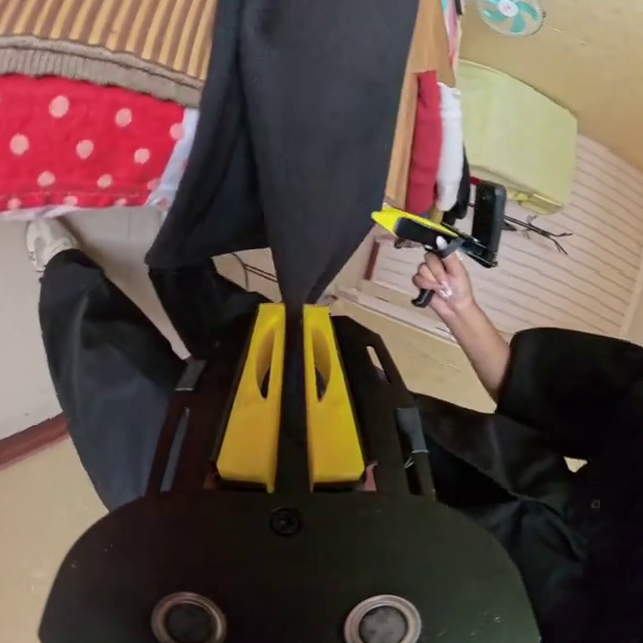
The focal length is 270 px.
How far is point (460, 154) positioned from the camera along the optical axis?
568 millimetres

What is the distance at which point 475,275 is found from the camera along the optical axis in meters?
2.399

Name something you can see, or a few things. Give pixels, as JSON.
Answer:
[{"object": "black pants", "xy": [314, 82]}]

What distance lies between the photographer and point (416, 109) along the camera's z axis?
473 millimetres

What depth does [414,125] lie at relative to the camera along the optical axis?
50.1cm
